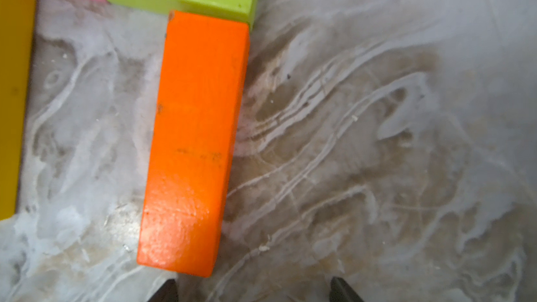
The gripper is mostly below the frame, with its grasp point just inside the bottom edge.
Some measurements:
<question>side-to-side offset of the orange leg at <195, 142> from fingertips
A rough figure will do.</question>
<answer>About 1 inch to the left.</answer>
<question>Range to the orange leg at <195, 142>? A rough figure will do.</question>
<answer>The camera is 3 inches from the orange leg at <195, 142>.</answer>
